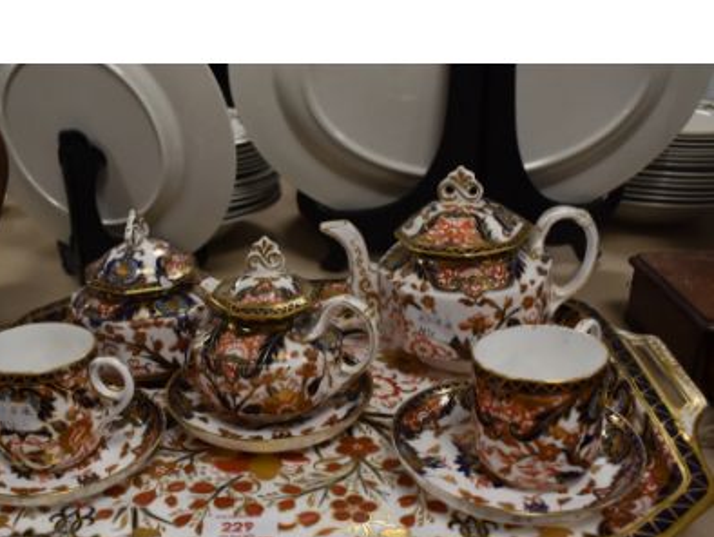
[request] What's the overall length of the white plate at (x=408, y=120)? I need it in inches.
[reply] 10.7
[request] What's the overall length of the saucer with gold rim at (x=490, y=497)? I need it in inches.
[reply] 4.4
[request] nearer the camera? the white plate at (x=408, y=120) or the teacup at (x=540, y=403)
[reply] teacup
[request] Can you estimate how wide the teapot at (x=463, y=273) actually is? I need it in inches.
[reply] 5.1
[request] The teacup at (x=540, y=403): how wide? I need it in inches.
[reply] 2.9
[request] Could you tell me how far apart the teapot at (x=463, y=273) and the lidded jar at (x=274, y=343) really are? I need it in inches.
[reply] 4.6
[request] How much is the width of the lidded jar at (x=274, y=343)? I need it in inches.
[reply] 3.6
